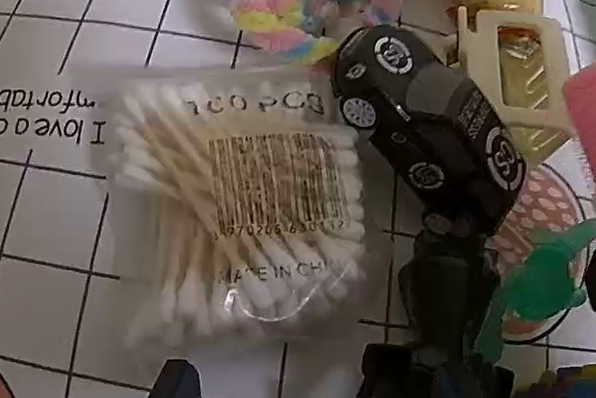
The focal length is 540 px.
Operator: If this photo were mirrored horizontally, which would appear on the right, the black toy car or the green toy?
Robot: the black toy car
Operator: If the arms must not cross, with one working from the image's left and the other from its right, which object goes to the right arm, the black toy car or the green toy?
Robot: the green toy
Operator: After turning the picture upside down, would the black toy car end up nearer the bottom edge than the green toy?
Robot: yes
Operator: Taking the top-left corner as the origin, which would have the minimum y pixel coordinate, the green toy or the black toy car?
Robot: the black toy car
